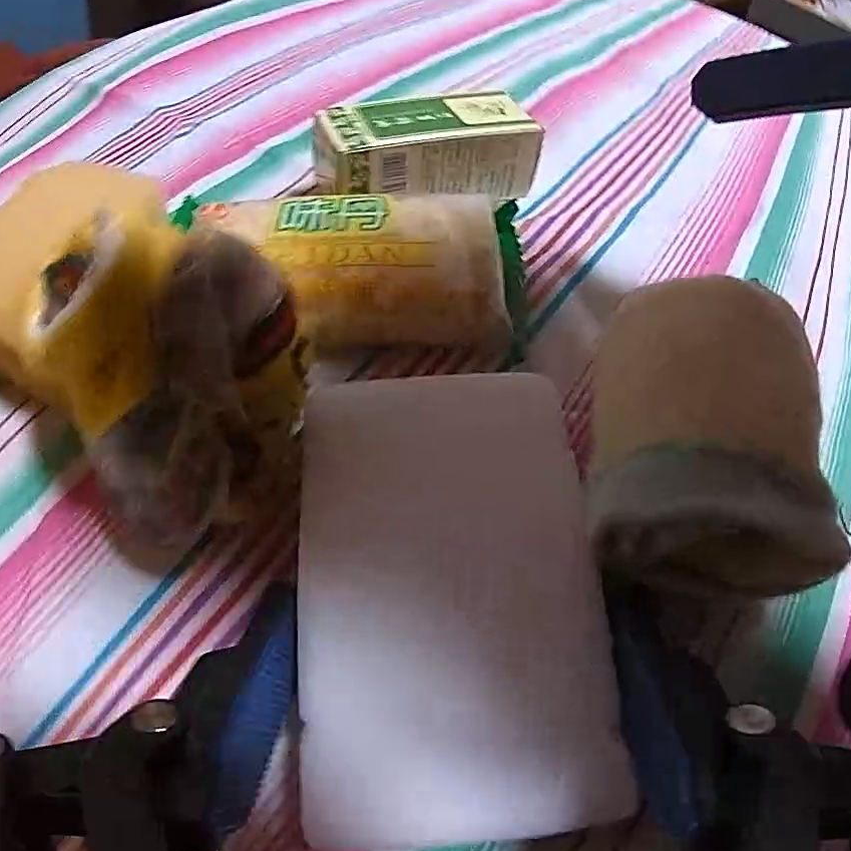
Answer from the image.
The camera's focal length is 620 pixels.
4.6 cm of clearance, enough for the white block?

No

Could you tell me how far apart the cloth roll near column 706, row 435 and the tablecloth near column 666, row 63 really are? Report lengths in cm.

32.2 cm

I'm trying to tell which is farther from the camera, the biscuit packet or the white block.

The biscuit packet

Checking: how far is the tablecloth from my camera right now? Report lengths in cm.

31.7 cm

